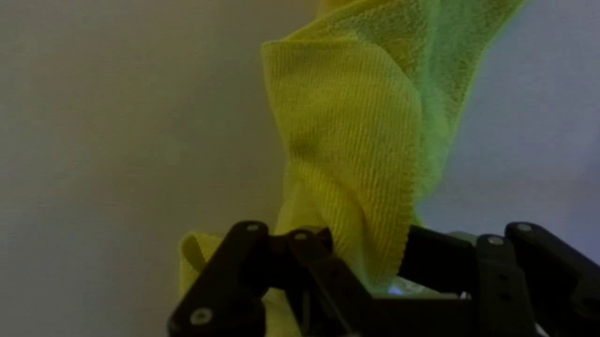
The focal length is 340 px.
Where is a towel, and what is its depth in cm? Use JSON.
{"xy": [369, 73], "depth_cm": 14.7}
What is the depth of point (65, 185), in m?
0.232
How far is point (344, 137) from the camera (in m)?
0.140
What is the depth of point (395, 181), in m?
0.132
